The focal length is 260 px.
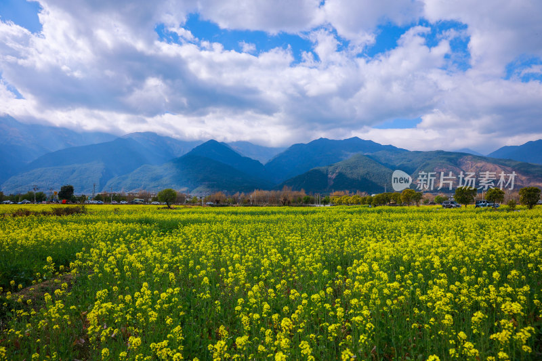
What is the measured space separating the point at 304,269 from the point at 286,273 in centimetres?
96

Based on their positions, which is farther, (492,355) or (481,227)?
(481,227)

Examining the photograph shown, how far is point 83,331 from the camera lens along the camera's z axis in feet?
20.1

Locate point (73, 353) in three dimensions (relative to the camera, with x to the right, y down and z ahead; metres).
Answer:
(-4.06, 3.56, 5.33)

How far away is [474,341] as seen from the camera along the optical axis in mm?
4953

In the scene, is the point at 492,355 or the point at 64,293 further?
the point at 64,293

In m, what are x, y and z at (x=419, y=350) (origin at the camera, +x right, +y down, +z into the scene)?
(2.79, 3.19, 4.86)

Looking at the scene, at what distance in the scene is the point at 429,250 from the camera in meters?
10.3

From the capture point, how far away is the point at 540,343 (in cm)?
471

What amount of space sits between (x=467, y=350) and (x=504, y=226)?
16919 mm

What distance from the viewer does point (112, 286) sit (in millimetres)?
8250

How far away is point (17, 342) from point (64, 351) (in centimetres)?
170

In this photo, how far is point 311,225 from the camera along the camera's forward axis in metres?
19.1

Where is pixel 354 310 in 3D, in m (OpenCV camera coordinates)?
(1.73, 2.69, 5.37)

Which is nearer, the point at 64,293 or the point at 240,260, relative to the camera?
the point at 64,293

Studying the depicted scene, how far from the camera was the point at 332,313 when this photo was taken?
5.16m

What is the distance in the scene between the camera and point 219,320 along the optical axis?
20.1 feet

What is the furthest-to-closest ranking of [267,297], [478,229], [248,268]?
[478,229] > [248,268] > [267,297]

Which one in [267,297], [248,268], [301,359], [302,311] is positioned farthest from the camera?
[248,268]

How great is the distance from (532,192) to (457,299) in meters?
42.2

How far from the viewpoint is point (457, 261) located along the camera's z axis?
359 inches

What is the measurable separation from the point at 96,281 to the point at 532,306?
12030 mm

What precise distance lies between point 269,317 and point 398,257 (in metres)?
5.96
